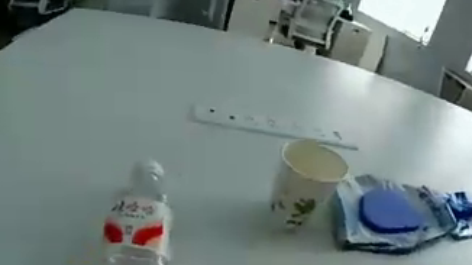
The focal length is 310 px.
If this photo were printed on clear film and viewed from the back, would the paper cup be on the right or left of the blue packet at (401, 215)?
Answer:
right
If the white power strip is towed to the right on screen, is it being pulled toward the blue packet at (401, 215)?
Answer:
yes
